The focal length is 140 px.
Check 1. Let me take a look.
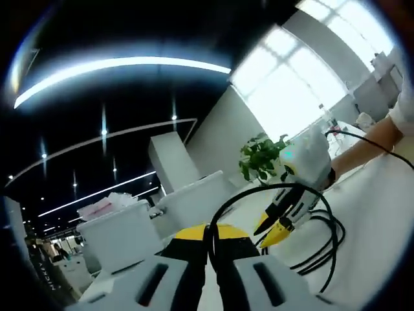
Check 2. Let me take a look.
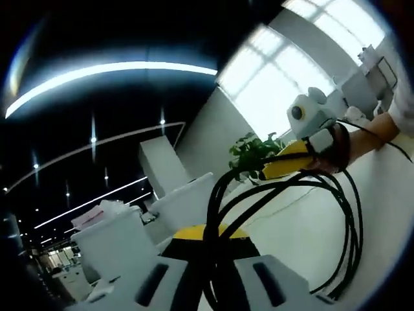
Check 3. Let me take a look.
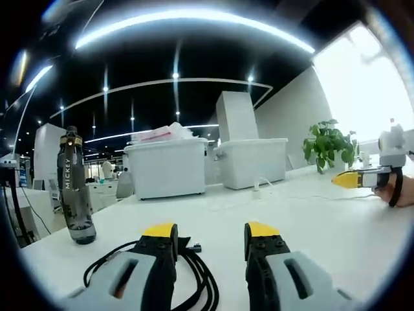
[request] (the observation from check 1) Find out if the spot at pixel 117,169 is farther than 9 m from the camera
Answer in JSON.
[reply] {"result": false}
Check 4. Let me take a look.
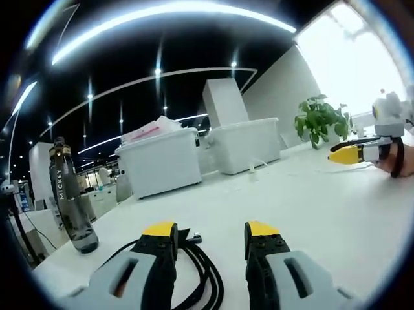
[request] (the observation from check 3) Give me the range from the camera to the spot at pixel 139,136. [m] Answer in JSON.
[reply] {"result_m": 0.70}
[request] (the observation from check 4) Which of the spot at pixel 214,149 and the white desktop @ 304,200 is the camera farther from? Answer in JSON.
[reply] {"result": "spot at pixel 214,149"}
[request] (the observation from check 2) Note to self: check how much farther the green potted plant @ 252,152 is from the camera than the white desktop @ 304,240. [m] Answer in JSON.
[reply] {"result_m": 0.67}
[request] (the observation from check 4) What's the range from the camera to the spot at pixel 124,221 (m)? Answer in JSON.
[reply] {"result_m": 0.32}
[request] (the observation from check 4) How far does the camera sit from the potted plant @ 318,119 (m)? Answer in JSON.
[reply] {"result_m": 0.58}
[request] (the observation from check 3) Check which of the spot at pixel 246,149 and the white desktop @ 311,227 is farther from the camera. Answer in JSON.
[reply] {"result": "spot at pixel 246,149"}
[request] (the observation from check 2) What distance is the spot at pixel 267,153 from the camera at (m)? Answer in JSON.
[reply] {"result_m": 0.81}
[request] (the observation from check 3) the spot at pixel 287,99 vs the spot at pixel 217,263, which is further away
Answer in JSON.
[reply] {"result": "spot at pixel 287,99"}
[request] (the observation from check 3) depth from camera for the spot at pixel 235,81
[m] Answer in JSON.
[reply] {"result_m": 2.76}
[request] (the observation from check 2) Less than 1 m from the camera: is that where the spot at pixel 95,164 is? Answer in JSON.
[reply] {"result": false}
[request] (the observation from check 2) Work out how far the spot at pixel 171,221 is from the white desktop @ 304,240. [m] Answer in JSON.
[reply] {"result_m": 0.59}
